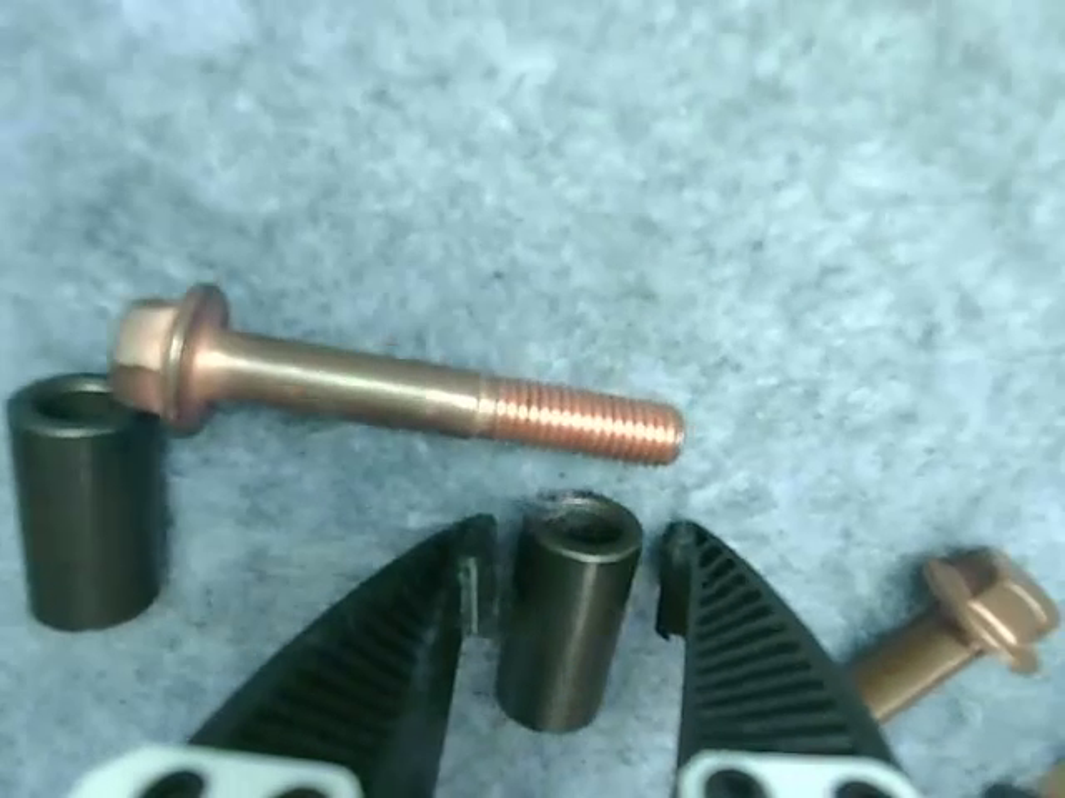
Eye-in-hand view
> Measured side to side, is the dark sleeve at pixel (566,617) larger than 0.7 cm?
Yes
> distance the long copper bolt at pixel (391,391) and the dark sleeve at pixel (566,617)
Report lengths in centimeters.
4.0 cm
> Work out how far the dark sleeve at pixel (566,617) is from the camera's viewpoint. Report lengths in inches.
4.2 in
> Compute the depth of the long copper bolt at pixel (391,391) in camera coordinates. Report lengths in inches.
4.0 in
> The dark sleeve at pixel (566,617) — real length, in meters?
0.037 m
